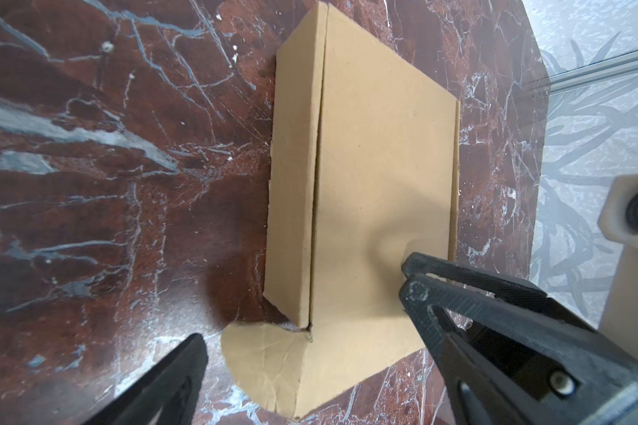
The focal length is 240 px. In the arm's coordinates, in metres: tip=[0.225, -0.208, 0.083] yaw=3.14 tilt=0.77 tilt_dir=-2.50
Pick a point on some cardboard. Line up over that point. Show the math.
Cardboard: at (365, 130)
Spot straight below the gripper: (248, 293)
Gap right in the picture: about 0.050 m
Gap up in the picture: about 0.093 m
Picture right, in the arm's axes = (cos(yaw), sin(yaw)) = (cos(3.14), sin(3.14)) = (-1.000, 0.002)
Picture up, in the arm's axes = (-sin(yaw), cos(yaw)) = (-0.002, -1.000)
Move = gap right * picture right + gap up * picture up = 0.050 * (-1.000, 0.002) + 0.093 * (-0.002, -1.000) = (-0.050, -0.093) m
Goal = tip + move = (0.225, -0.208) + (-0.050, -0.093) = (0.175, -0.301) m
Length of the move = sqrt((-0.050)^2 + (-0.093)^2) = 0.106 m
Lined up before moving (within 0.02 m)? 0.106 >= 0.02, so no
